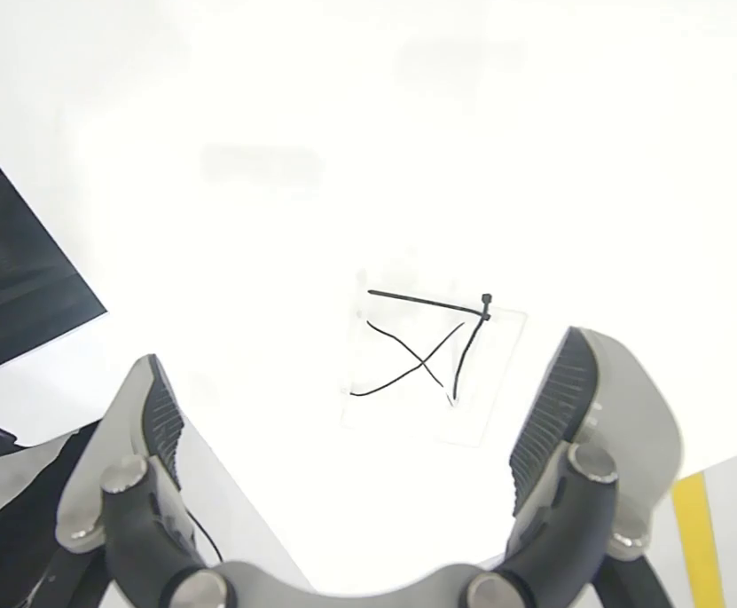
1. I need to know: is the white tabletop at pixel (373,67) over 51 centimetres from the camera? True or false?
False.
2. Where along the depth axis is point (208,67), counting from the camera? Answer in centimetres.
21.7 centimetres.
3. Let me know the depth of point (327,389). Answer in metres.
That's 0.273 metres.
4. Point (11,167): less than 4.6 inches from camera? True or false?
False.
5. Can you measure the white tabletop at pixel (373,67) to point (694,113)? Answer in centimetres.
It's about 18.9 centimetres.
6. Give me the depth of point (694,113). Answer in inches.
It's 9.7 inches away.
